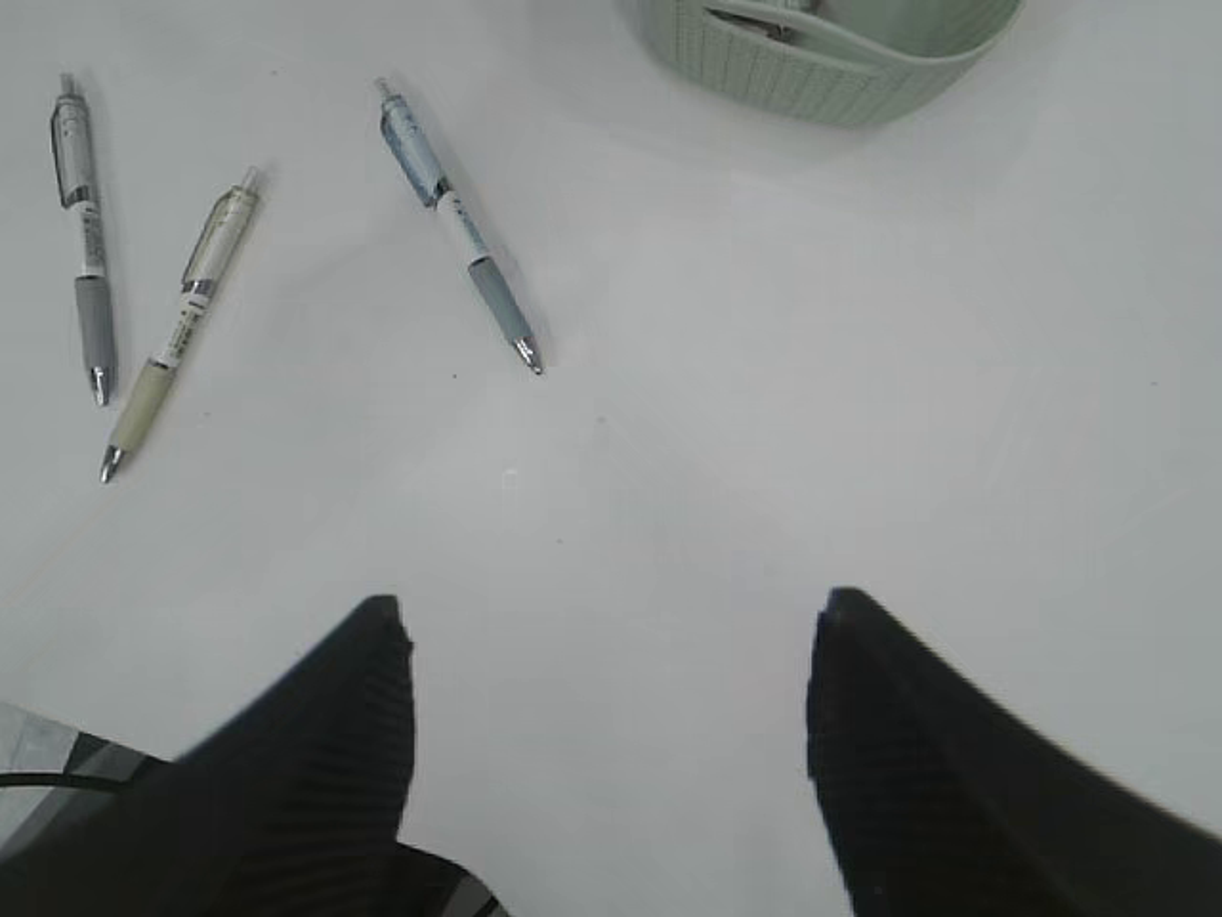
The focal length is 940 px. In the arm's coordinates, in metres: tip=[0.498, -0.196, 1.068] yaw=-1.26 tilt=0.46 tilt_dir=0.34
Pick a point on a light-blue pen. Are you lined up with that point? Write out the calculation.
Light-blue pen: at (401, 128)
Where the gripper would land: (601, 500)
Error right in the image ~ -0.088 m
Error up in the image ~ 0.165 m
Image right, in the arm's axes = (cos(yaw), sin(yaw)) = (cos(-1.26), sin(-1.26)) = (0.306, -0.952)
Image up, in the arm's axes = (-sin(yaw), cos(yaw)) = (0.952, 0.306)
Move = error right * image right + error up * image up = -0.088 * (0.306, -0.952) + 0.165 * (0.952, 0.306) = (0.130, 0.134) m
Target = tip + move = (0.498, -0.196) + (0.130, 0.134) = (0.628, -0.062) m
Distance to move = sqrt(0.130**2 + 0.134**2) = 0.187 m
Lined up (within 0.02 m)? 0.187 >= 0.02, so no
